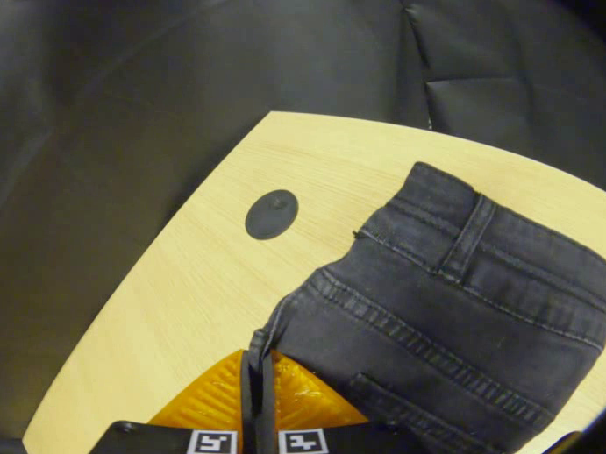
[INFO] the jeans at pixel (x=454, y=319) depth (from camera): 13 centimeters
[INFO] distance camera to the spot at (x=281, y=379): 11 centimeters
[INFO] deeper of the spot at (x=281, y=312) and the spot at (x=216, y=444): The spot at (x=281, y=312)
